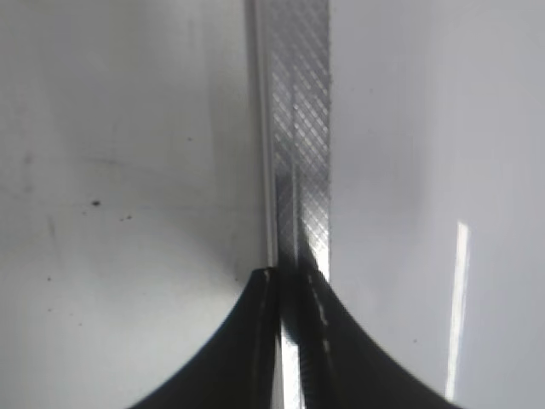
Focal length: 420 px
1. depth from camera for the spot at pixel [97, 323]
Looks like 4.8in.
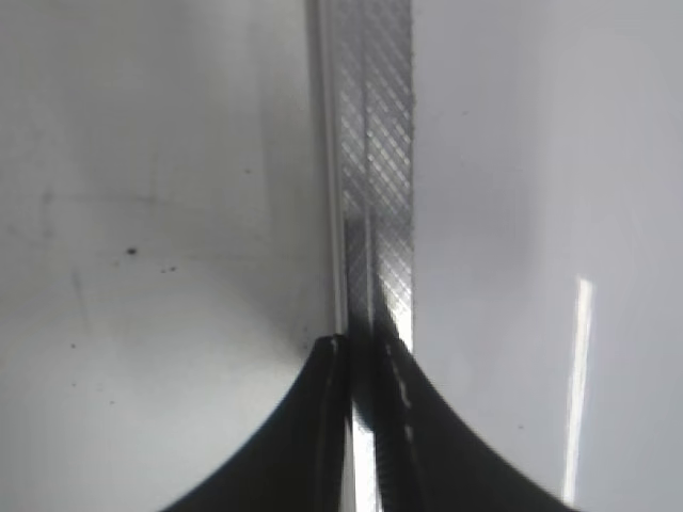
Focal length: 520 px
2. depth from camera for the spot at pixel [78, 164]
Looks like 4.1in.
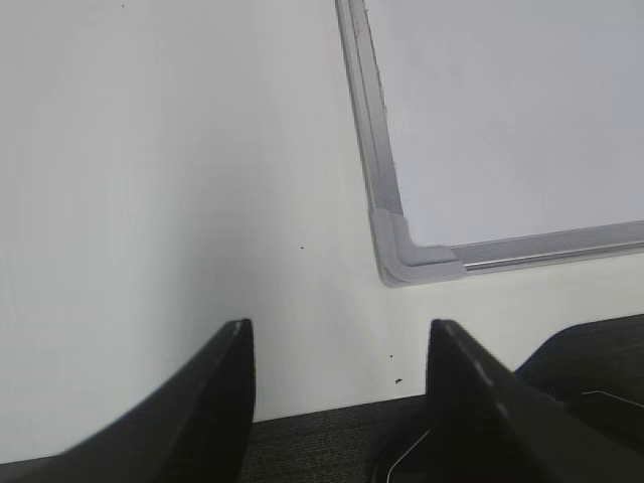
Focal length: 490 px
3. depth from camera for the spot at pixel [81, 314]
Looks like 12.4in.
